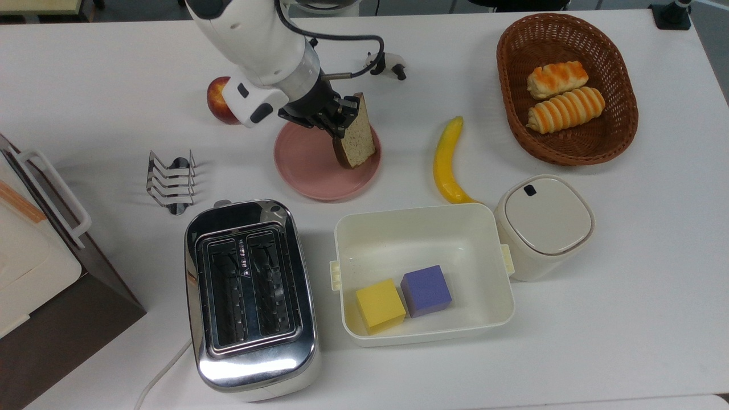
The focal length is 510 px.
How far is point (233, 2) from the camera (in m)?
0.495
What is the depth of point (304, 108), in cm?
67.8
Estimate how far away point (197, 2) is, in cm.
50.4
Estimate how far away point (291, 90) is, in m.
0.623
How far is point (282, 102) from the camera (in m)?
0.637
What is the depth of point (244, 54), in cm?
54.8
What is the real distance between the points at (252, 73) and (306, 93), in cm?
8.6
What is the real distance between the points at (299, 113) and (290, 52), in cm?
11.6
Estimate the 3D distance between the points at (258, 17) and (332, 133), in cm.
31.2
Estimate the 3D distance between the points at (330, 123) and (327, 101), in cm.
6.5
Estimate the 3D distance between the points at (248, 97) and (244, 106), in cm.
1.3
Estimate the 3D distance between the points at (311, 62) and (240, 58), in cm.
9.7
